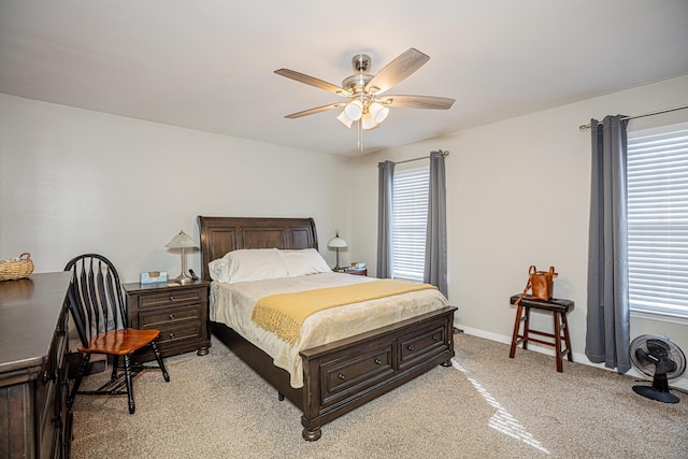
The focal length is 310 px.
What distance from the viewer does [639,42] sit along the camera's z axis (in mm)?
2131

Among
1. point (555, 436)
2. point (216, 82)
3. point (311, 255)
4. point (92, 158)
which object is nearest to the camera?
point (555, 436)

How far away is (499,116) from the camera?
3531 mm

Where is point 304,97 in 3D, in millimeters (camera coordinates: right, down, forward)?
(-369, -1243, 2949)

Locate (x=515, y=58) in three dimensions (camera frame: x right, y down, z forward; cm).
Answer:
(126, -125, 230)

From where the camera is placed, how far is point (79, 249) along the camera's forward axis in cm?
319

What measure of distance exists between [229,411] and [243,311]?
2.67ft

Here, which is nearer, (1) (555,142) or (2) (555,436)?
(2) (555,436)

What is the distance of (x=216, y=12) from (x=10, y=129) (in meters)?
2.58

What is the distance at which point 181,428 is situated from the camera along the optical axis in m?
2.13

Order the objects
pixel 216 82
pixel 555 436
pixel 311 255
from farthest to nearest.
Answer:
1. pixel 311 255
2. pixel 216 82
3. pixel 555 436

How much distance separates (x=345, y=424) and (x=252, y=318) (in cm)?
111

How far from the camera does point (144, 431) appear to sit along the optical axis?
210 cm

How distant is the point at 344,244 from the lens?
16.4ft

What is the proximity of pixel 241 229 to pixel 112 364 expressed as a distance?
1.96m

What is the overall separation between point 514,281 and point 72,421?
4.16 m

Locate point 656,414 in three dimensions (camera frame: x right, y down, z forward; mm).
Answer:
(2251, 1333, 2262)

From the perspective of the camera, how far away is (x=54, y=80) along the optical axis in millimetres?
2590

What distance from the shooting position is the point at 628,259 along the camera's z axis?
9.38 ft

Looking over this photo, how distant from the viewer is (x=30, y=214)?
296 cm

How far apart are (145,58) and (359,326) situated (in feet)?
8.29

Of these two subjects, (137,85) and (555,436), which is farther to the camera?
(137,85)
